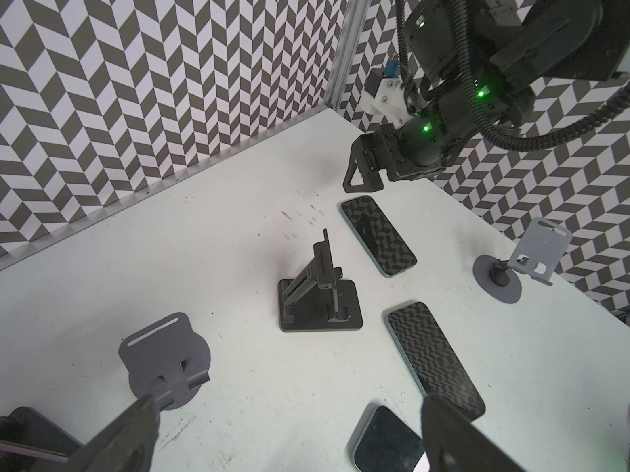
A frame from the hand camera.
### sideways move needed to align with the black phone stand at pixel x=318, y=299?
2.0in to the right.

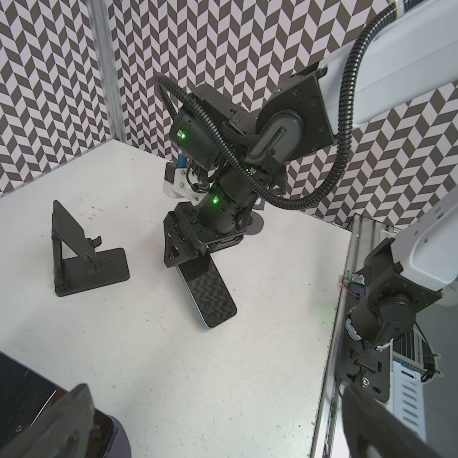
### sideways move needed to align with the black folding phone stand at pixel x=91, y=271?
7.2in to the left.

